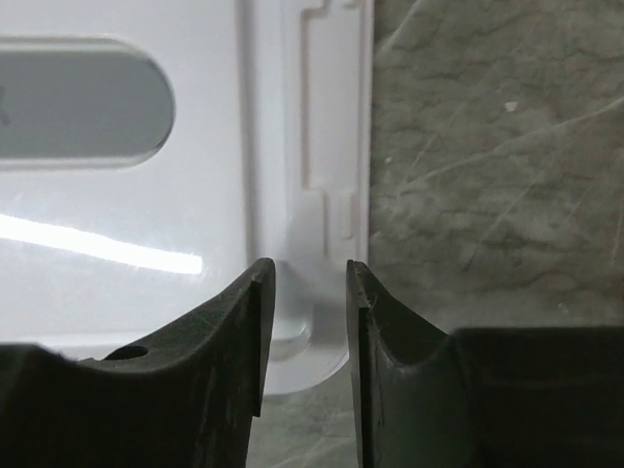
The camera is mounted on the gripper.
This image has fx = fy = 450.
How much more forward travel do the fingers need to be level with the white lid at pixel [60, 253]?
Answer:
1.0 centimetres
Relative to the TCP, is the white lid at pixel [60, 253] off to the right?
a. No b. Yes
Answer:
a
